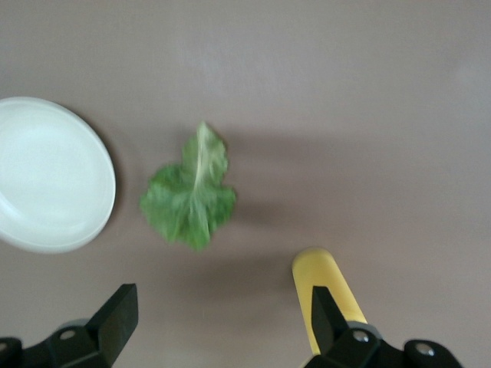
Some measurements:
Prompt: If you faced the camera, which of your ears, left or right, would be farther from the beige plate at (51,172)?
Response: Left

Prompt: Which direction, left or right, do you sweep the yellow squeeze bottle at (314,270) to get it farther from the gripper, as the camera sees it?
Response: Right

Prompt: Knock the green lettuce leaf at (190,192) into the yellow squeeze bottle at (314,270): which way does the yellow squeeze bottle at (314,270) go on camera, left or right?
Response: Right

